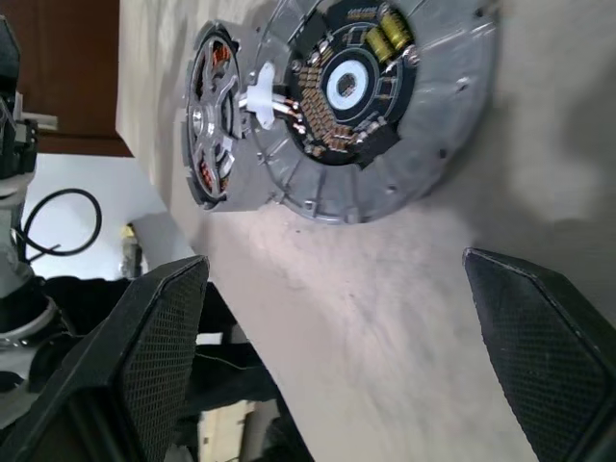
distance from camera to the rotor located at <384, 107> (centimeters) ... 11.6
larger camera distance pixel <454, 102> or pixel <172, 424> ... pixel <454, 102>
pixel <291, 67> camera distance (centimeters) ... 14.7
